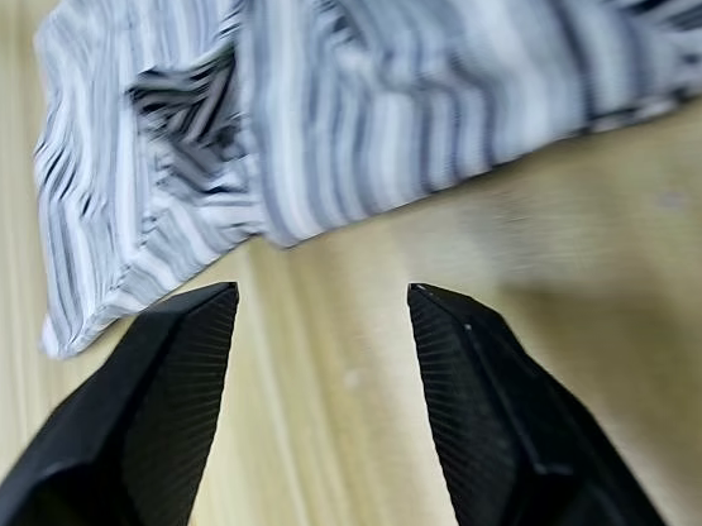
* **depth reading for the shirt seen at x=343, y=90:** 4.5 in
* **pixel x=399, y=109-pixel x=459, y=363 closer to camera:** pixel x=459, y=363
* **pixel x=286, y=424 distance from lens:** 5.9 in
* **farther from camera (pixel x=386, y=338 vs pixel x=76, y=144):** pixel x=76, y=144
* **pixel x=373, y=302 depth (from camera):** 5.0 in
